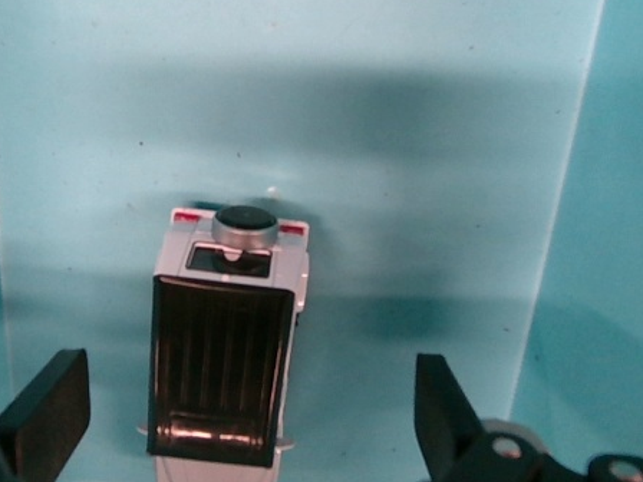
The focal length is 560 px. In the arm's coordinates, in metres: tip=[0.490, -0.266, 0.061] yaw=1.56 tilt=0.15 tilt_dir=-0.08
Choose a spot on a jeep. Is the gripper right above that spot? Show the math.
Jeep: pixel (226, 352)
Spot straight below the gripper: (258, 351)
Gap right in the picture ≈ -0.010 m
Gap up in the picture ≈ 0.000 m
Picture right, in the arm's axes = (cos(yaw), sin(yaw)) = (cos(1.56), sin(1.56)) = (0.011, 1.000)
Picture up, in the arm's axes = (-sin(yaw), cos(yaw)) = (-1.000, 0.011)
Move = gap right × picture right + gap up × picture up = -0.010 × (0.011, 1.000) + 0.000 × (-1.000, 0.011) = (0.000, -0.010) m
Goal = tip + move = (0.490, -0.266) + (0.000, -0.010) = (0.490, -0.276) m
Length of the move = √(0.000² + (-0.010)²) = 0.010 m
Lined up (within 0.02 m)? 0.010 < 0.02, so yes
